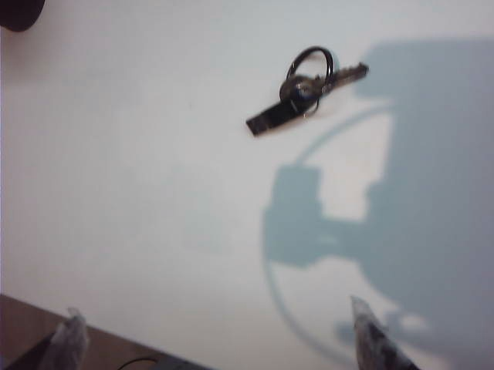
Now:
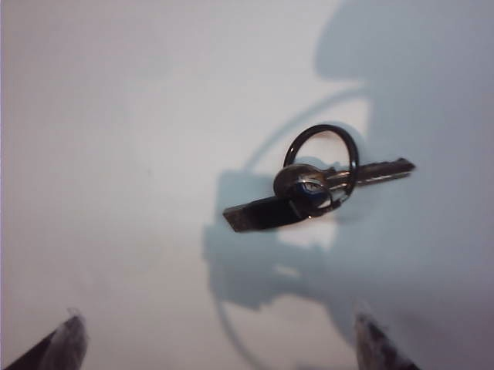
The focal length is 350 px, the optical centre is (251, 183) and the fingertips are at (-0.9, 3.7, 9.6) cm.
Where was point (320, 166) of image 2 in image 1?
[309, 76]
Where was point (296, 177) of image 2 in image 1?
[294, 84]
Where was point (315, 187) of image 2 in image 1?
[307, 90]
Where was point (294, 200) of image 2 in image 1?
[294, 99]
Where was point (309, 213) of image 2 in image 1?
[303, 106]
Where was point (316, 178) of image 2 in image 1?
[307, 83]
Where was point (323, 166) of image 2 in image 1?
[311, 77]
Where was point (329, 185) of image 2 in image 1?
[315, 88]
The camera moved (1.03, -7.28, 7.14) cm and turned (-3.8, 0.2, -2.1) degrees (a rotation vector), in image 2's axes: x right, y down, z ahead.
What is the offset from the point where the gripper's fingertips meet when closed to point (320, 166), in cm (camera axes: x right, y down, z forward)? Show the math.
Match in image 1: (309, 76)
Lens distortion: small
With the camera's turn undone = (309, 76) rotated by (3.8, -0.2, 2.1) degrees = (313, 52)
Shift in y = 52 - 166 = -114 px
Pixels from centre = 52 - 183 = -131 px
Depth = (focal length × move down - pixels from centre × move ahead) / shift = (350 × (-7.28) - (-131) × 7.14) / (-114) = (-2548 - (-935.34)) / (-114) = -1612.66 / (-114) = 14.1 cm
Right of the camera = (x - centre x) × depth / focal length = (320 - 251) × 14.1 / 350 = 2.8 cm
Down from the camera = (y - centre y) × depth / focal length = (166 - 183) × 14.1 / 350 = -0.7 cm
From the fingertips = (right, down, depth) - fingertips = (2.8, -0.7, 14.1) - (-0.9, 3.7, 9.6) = (3.7, -4.4, 4.5) cm
Would the fingertips close on that exact spot? no
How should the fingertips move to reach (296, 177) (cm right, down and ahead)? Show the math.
Match in image 1: (294, 84)
Lens distortion: small
With the camera's turn undone = (294, 84) rotated by (3.8, -0.2, 2.1) degrees = (298, 60)
Shift in y = 60 - 177 = -117 px
Pixels from centre = 60 - 183 = -123 px
Depth = (focal length × move down - pixels from centre × move ahead) / shift = (350 × (-7.28) - (-123) × 7.14) / (-117) = (-2548 - (-878.22)) / (-117) = -1669.78 / (-117) = 14.3 cm
Right of the camera = (x - centre x) × depth / focal length = (296 - 251) × 14.3 / 350 = 1.8 cm
Down from the camera = (y - centre y) × depth / focal length = (177 - 183) × 14.3 / 350 = -0.2 cm
From the fingertips = (right, down, depth) - fingertips = (1.8, -0.2, 14.3) - (-0.9, 3.7, 9.6) = (2.7, -3.9, 4.7) cm
Would the fingertips close on that exact spot? no
